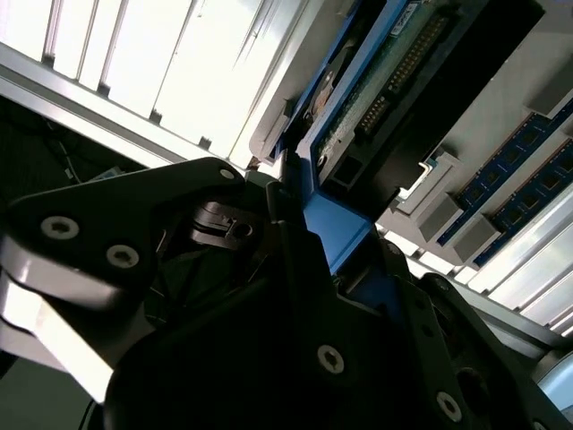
Depth to the point at 441,18, please. I need it in m. No need to be exact. -> 0.10 m
Can you tell how far the point at 28,46 is from the camera? I need it in m. No need to be exact. -> 0.24 m
From where the camera stands, is the point at 371,290 or the point at 237,97 closer? -> the point at 371,290
Estimate the distance from the camera to the point at 484,219. I need it in m. No need to be exact. -> 0.27 m
distance camera the point at 558,262
I need it in m. No need to be exact. -> 0.30 m
What's the depth of the point at 443,384 in this frame? I need it in m. No need to be exact. -> 0.07 m
